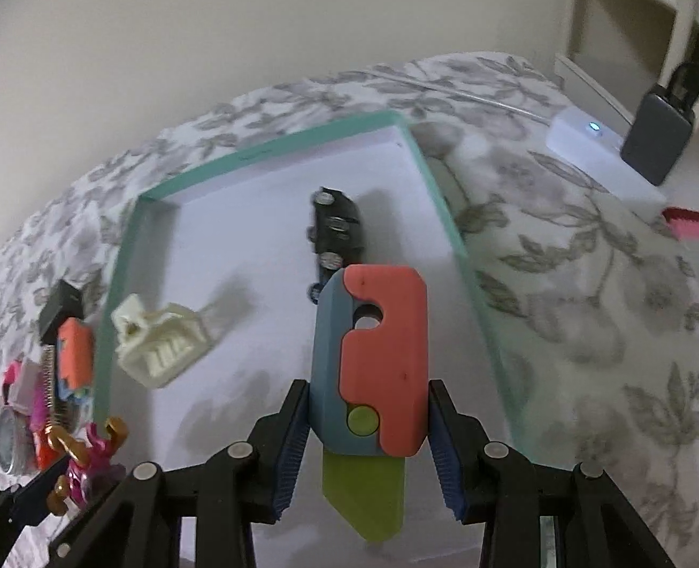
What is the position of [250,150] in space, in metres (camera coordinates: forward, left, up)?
(0.235, 0.078, 0.105)

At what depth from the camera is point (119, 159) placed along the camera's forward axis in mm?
362

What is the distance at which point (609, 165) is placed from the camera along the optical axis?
0.18 meters

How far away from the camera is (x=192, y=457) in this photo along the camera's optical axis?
0.15 meters

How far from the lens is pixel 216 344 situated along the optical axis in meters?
0.18

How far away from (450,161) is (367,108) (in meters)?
0.11

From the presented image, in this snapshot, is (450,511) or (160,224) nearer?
(450,511)

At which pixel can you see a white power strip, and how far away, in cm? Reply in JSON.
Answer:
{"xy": [604, 160], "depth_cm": 18.3}

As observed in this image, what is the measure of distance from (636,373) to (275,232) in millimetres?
246

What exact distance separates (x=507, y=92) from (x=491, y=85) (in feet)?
0.07

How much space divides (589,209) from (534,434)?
16.3cm

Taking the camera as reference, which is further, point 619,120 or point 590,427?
point 619,120

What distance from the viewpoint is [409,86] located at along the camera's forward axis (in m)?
0.29

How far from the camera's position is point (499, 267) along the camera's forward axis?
0.18 metres

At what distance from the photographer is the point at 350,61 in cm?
34.5

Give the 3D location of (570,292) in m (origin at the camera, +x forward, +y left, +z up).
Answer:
(0.163, -0.130, -0.003)

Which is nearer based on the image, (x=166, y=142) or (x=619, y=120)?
(x=619, y=120)

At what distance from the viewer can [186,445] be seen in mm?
157
